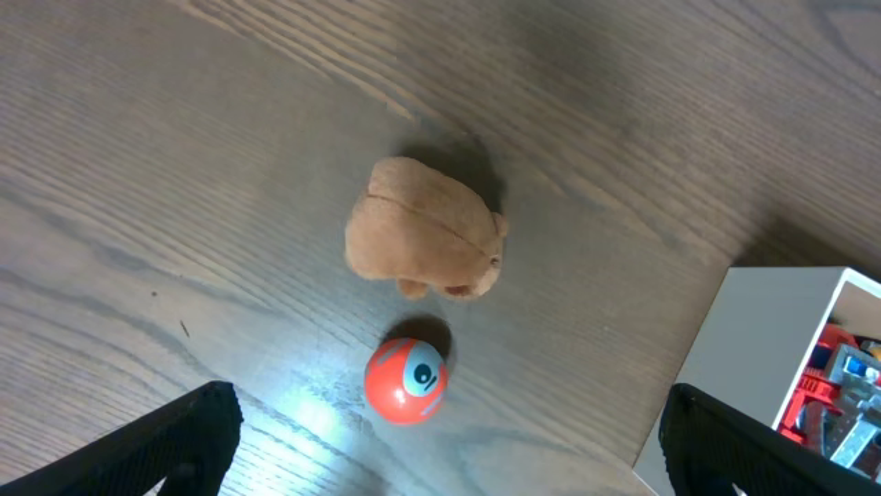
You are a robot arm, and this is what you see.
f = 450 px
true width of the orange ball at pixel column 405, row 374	5.5 cm
